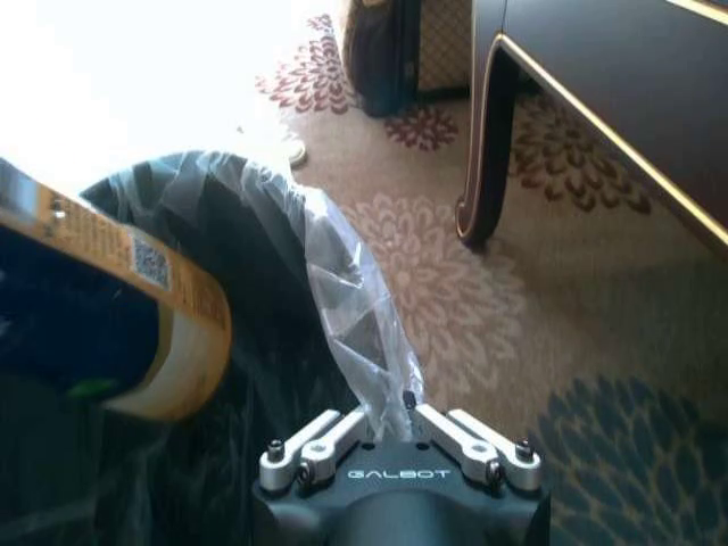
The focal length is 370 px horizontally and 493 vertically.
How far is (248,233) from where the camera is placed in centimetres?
21.0

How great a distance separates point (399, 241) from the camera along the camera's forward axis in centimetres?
76.5

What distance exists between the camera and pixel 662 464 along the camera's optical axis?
19.10 inches

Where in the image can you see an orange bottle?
[115, 330]

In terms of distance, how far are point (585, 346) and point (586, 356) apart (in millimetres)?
15

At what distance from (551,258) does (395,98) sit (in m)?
0.58

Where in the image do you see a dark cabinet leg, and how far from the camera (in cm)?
(482, 149), 63.2 cm

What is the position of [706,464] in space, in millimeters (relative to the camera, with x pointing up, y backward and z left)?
(-179, -484, -443)

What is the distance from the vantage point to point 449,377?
1.877ft

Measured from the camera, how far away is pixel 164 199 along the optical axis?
7.74 inches

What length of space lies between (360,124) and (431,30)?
0.27m

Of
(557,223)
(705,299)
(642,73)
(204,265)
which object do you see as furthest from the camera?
(557,223)

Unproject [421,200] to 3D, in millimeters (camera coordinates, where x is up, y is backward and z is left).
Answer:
(137, -846, -124)

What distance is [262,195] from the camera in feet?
0.66

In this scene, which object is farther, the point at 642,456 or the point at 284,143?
the point at 284,143

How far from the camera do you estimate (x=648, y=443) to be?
1.647 ft

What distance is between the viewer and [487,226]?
0.70 meters

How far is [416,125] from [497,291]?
53.2 centimetres

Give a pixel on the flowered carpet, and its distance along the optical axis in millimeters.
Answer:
[568,320], 630 millimeters

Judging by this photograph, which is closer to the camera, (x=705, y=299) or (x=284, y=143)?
(x=705, y=299)
